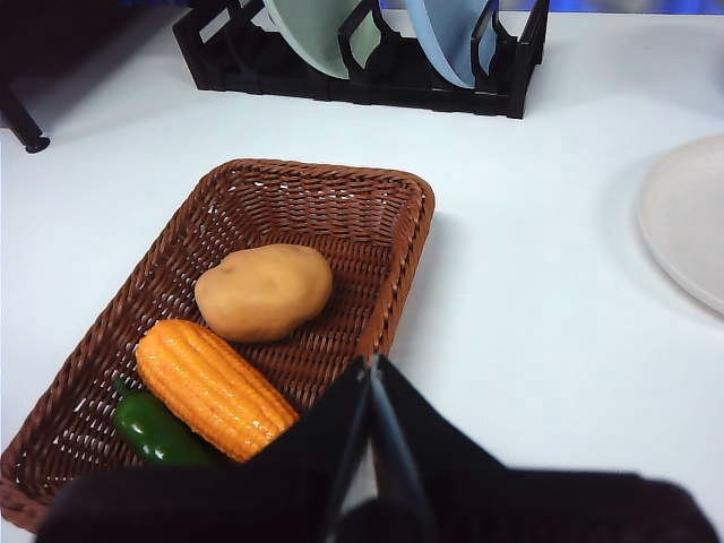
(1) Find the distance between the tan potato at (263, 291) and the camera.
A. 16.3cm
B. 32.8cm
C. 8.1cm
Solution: B.
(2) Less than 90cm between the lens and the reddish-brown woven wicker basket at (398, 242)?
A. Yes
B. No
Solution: A.
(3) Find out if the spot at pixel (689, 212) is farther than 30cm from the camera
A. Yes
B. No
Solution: A.
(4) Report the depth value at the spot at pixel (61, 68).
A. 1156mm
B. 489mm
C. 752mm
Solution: C.
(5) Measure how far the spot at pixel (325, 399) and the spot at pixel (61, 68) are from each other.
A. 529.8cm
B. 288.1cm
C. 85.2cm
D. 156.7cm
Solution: C.
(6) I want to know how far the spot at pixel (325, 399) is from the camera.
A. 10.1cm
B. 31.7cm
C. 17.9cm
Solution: A.
